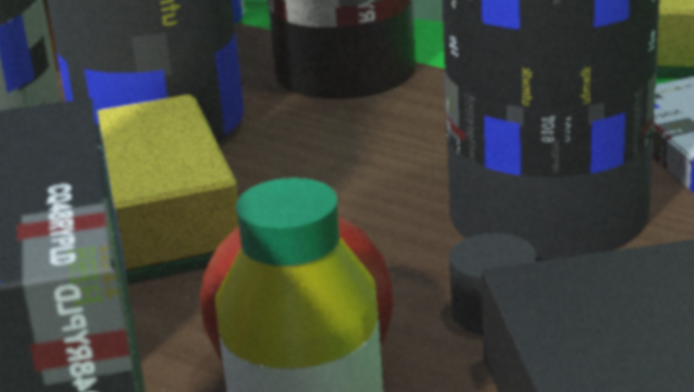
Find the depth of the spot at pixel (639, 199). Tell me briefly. About 58.7 centimeters.
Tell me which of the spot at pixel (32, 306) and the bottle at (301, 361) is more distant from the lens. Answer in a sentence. The farther one is the bottle at (301, 361).
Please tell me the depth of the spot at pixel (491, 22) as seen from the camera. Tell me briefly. Roughly 54.1 centimeters from the viewpoint.
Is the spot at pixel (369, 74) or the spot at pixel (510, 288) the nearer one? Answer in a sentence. The spot at pixel (510, 288) is closest.
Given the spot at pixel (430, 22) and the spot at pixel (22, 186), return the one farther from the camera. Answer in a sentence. The spot at pixel (430, 22), it's more distant.
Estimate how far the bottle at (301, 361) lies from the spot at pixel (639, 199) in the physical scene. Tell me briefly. Straight line: 21.9 centimeters.
